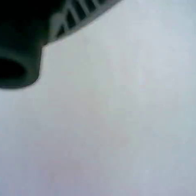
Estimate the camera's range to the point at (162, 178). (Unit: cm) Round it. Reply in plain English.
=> The estimated depth of the point at (162, 178) from the camera is 22cm.
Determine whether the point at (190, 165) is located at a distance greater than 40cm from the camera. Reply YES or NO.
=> NO.
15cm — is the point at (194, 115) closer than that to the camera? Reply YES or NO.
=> NO.
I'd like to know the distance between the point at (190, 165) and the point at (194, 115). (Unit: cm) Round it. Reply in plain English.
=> Taking depth into account, the point at (190, 165) and the point at (194, 115) are 6cm apart.
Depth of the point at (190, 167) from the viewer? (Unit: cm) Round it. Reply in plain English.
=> In this image, the depth of the point at (190, 167) is roughly 21cm.
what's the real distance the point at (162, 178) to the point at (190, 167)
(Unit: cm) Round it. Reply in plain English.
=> The segment joining the point at (162, 178) and the point at (190, 167) has a length of 3cm.
